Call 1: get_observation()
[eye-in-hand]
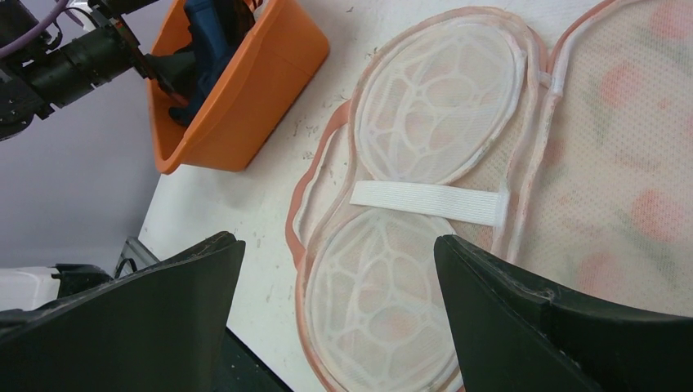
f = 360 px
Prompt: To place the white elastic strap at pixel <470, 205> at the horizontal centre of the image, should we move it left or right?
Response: left

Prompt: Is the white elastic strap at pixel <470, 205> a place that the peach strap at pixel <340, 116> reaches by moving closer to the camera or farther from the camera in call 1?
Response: closer

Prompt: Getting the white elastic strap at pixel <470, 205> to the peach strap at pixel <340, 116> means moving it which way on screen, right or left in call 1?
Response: left

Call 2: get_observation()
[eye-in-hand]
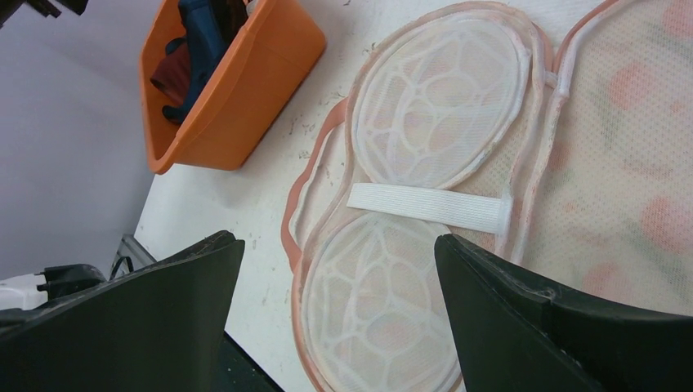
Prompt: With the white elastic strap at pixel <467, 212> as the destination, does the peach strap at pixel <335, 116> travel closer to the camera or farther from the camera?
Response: closer

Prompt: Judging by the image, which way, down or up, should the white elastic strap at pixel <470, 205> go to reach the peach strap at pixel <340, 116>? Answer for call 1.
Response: up

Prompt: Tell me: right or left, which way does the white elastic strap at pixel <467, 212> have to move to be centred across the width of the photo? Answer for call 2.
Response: left

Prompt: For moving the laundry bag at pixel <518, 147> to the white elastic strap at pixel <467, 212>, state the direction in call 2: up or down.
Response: down

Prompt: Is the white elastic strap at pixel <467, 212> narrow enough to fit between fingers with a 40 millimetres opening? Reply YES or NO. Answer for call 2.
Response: YES

